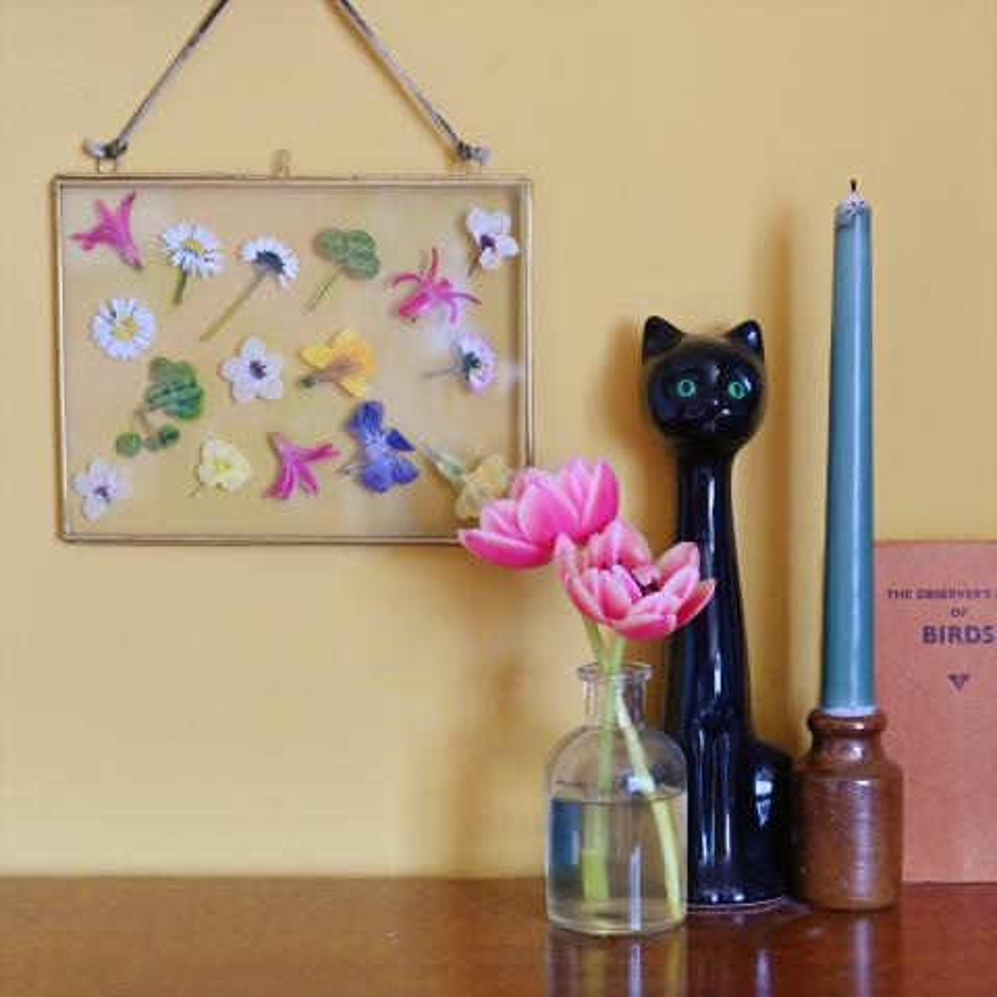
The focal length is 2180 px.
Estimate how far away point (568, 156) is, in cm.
94.8
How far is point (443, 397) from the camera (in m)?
0.944
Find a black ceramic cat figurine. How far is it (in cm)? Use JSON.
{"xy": [713, 642], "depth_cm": 90.0}
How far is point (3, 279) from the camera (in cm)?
95.6
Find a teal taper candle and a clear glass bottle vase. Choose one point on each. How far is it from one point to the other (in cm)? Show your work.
Teal taper candle: pixel (850, 474), depth ≈ 88.7 cm
Clear glass bottle vase: pixel (615, 815), depth ≈ 86.6 cm
Difference in the image plane ≈ 16.7 cm
Depth difference = 88.7 - 86.6 = 2.1 cm
Straight-line distance = √(difference in the image plane² + depth difference²) = √(16.7² + 2.1²) = 16.8 cm
